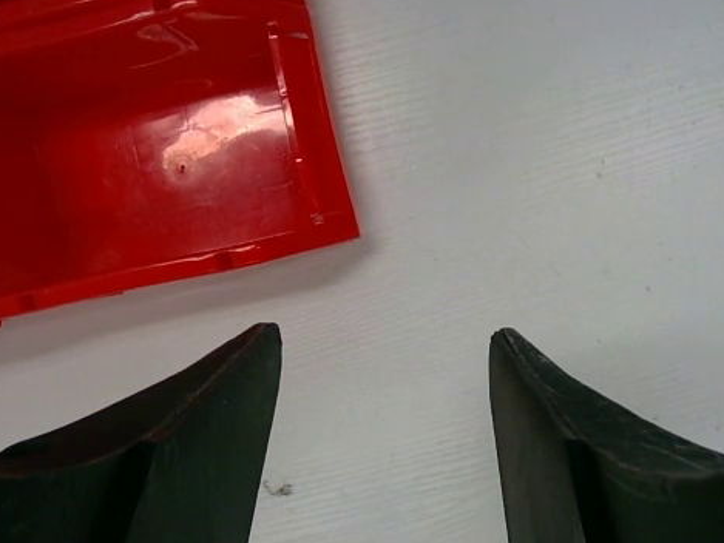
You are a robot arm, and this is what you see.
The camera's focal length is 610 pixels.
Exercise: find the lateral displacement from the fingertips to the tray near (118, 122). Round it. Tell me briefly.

Around 15cm to the left.

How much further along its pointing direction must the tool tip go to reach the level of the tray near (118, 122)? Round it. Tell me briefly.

19cm in the pointing direction.

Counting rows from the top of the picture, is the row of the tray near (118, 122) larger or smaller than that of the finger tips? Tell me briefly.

The row number is smaller for the tray near (118, 122).

